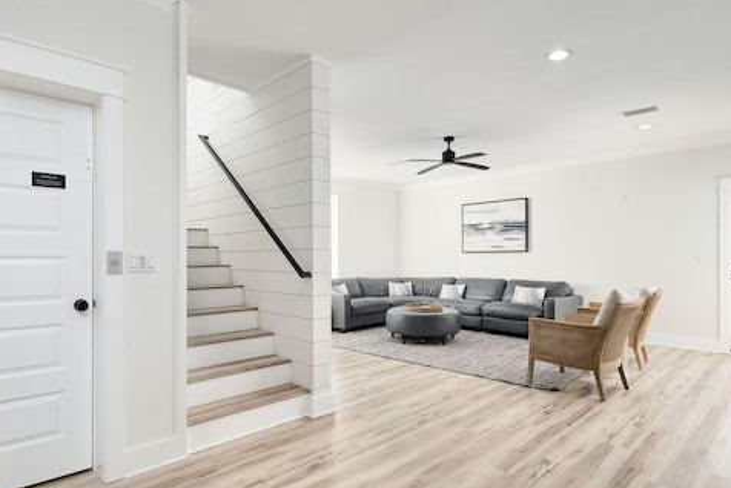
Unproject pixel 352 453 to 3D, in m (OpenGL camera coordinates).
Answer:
(-0.09, -1.31, -2.67)

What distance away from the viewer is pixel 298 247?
3.44 m

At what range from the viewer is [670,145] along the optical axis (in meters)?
6.26

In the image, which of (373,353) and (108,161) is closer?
(108,161)

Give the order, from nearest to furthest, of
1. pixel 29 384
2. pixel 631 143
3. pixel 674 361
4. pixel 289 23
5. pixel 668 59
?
pixel 29 384, pixel 289 23, pixel 668 59, pixel 674 361, pixel 631 143

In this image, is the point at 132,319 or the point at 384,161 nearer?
the point at 132,319

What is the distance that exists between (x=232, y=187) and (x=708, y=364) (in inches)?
220

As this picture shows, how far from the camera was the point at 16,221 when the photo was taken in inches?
83.2

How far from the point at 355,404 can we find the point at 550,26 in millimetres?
3139

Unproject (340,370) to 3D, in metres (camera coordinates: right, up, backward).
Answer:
(-0.29, -1.38, -4.67)

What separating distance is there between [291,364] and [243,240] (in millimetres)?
1264

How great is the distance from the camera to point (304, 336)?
3310 millimetres

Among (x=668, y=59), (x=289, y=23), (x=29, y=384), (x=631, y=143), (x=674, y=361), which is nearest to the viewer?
(x=29, y=384)

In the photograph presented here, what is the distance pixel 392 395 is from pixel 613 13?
3232 mm

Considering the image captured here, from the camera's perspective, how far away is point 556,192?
742 centimetres

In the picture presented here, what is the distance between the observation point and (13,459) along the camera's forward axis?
2.04m

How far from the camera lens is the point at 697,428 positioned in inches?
128

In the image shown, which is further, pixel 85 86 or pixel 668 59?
pixel 668 59

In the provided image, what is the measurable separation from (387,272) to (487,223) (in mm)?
2254

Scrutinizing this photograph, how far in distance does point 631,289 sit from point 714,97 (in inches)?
116

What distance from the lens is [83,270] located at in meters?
2.32

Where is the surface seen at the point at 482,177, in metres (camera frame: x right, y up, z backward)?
(2.11, 1.20, -8.24)

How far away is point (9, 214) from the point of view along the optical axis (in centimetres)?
210
